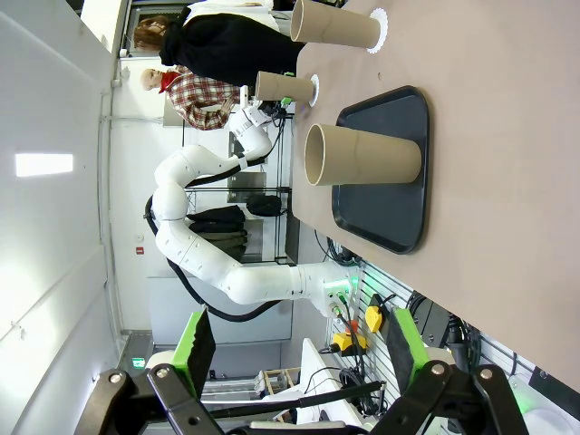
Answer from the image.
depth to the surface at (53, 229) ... 247.3 centimeters
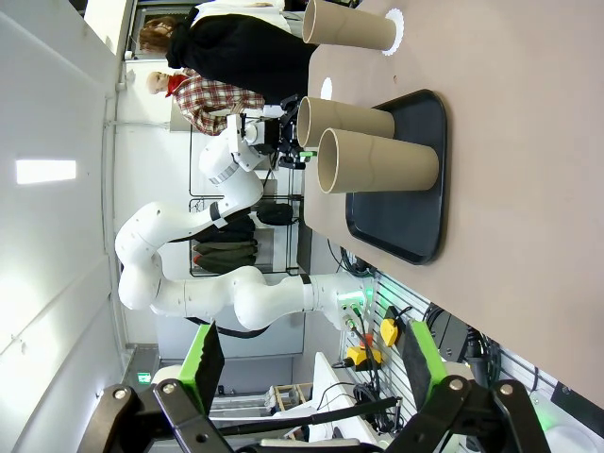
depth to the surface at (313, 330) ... 407.6 centimeters
